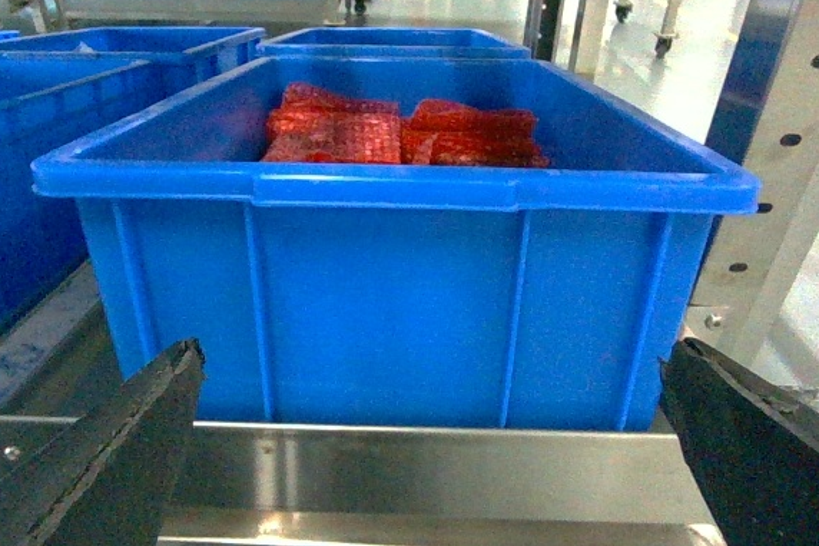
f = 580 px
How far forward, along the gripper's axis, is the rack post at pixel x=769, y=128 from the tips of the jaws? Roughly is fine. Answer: 11 in
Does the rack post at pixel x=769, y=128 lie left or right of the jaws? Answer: Right
